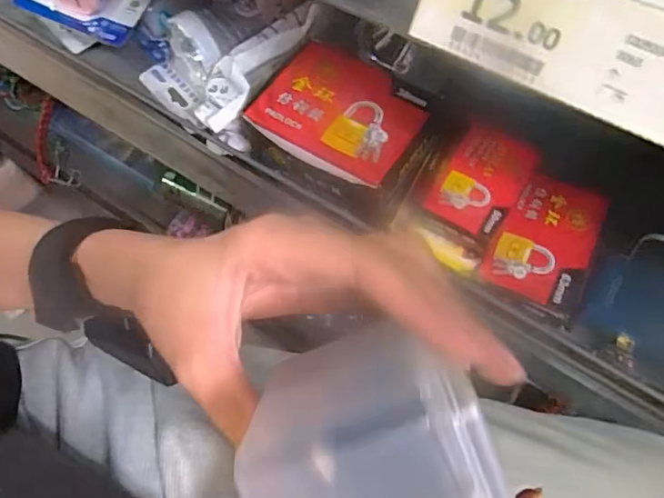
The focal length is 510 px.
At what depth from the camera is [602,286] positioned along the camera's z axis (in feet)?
1.118

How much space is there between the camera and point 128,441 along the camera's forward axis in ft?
0.971

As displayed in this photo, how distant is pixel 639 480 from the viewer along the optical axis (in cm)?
25.9

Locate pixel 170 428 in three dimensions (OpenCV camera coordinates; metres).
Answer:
(-0.093, 0.104, 0.298)

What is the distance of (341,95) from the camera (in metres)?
0.364

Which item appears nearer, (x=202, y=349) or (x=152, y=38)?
(x=202, y=349)

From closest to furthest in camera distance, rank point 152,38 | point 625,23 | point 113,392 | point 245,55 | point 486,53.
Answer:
point 625,23 < point 486,53 < point 113,392 < point 245,55 < point 152,38

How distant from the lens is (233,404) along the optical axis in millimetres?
179

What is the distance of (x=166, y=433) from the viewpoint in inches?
11.67

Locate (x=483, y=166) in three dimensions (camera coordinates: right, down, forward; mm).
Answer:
(102, -55, 347)

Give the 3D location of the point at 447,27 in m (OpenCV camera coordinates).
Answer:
(0.037, -0.071, 0.166)

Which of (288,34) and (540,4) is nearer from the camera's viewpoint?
(540,4)

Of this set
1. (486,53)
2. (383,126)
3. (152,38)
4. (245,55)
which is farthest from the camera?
(152,38)

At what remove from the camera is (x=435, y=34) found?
169mm

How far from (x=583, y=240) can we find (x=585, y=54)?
224mm

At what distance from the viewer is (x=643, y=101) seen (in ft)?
0.487

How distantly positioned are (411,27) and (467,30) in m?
0.018

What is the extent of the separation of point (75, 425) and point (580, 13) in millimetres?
318

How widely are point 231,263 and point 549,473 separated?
20.3cm

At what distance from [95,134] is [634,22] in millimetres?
766

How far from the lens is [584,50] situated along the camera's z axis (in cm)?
14.9

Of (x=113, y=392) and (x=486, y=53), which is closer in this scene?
(x=486, y=53)

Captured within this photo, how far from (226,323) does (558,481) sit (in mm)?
196
